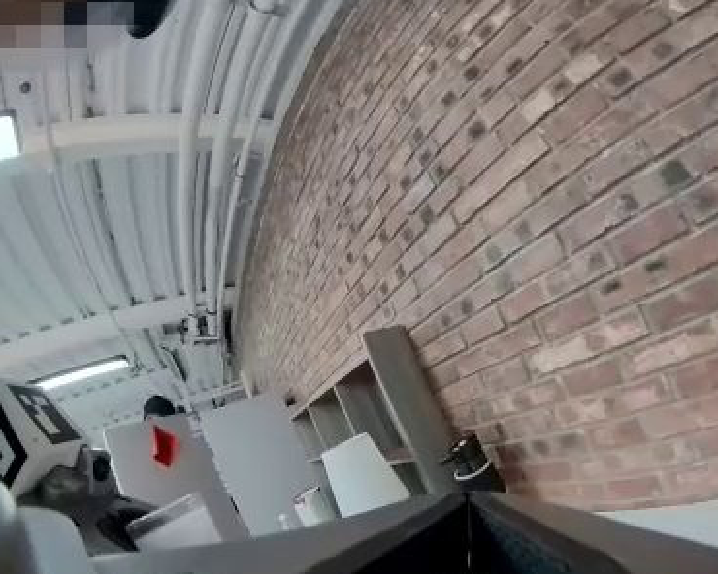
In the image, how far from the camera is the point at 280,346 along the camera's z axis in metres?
1.837

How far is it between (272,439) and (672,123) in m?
1.976

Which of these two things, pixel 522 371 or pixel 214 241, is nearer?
pixel 522 371

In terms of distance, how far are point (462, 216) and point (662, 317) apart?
424 millimetres

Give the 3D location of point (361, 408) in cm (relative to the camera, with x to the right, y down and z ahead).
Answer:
(-0.6, 36.7, 87.6)

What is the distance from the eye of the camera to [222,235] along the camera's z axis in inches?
78.29

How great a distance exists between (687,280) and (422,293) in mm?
556

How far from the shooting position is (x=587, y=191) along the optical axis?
0.368m

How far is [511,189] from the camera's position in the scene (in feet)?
1.597

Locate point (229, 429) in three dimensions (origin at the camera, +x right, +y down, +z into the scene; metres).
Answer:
(-0.749, 0.731, 1.551)

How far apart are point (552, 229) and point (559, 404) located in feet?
1.057

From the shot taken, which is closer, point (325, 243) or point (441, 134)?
point (441, 134)

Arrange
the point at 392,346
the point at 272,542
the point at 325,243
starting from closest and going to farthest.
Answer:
the point at 272,542 → the point at 392,346 → the point at 325,243

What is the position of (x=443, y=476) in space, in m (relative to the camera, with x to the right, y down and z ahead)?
(0.174, 0.446, 0.586)

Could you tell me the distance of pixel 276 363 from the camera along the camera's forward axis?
2.014 meters

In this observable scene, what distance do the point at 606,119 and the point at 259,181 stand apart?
1.827 m

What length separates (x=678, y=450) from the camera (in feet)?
0.735

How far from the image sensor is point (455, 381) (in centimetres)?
64.6

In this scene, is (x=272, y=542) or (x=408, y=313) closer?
(x=272, y=542)

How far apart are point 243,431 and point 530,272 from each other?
1.677 meters

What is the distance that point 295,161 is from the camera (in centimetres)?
133.0

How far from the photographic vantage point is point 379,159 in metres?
0.820

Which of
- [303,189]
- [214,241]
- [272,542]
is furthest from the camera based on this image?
[214,241]
